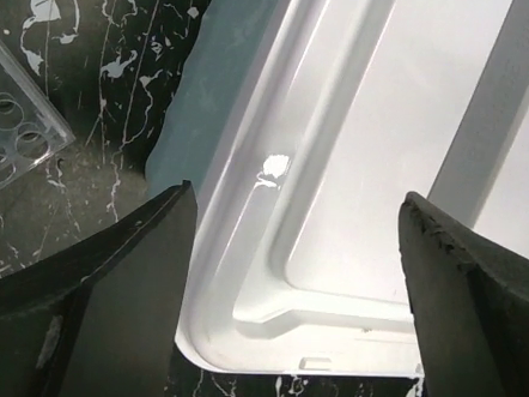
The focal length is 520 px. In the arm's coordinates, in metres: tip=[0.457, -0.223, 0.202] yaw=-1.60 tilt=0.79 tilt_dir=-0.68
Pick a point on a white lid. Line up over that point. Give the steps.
White lid: pixel (354, 108)
Spot straight below the gripper: (250, 162)
Gap right in the image ≈ 0.040 m
Gap up in the image ≈ 0.014 m
Image right, in the arm's axes = (cos(yaw), sin(yaw)) = (cos(-1.60), sin(-1.60)) = (-0.029, -1.000)
Image up, in the arm's axes = (-sin(yaw), cos(yaw)) = (1.000, -0.029)
Move = gap right * image right + gap up * image up = 0.040 * (-0.029, -1.000) + 0.014 * (1.000, -0.029) = (0.013, -0.040) m
New position = tip + move = (0.457, -0.223) + (0.013, -0.040) = (0.470, -0.263) m
Length of the move = sqrt(0.013^2 + (-0.040)^2) = 0.042 m
Lined up before moving (within 0.02 m)? 0.042 >= 0.02, so no
